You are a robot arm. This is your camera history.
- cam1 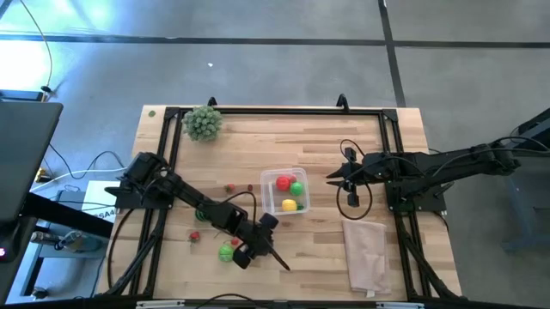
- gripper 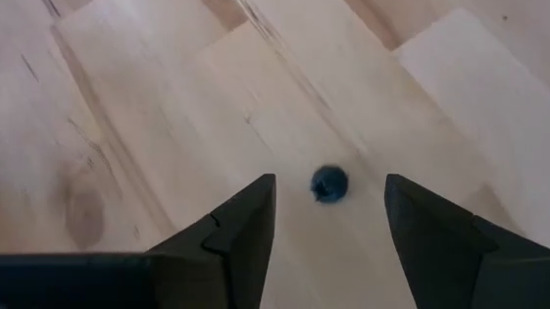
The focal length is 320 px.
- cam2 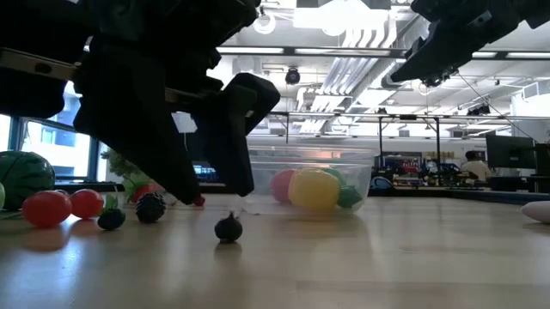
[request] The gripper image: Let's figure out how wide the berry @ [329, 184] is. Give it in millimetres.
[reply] 15
